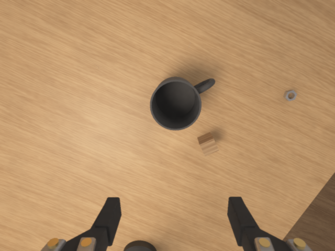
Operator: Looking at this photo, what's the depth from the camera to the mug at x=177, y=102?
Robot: 42.3 centimeters
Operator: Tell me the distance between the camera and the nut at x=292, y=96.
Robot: 41.2 centimeters
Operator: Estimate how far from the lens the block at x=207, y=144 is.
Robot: 40.6 centimeters
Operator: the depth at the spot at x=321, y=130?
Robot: 43.5 centimeters
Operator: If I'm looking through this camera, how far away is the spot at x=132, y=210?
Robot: 50.3 centimeters
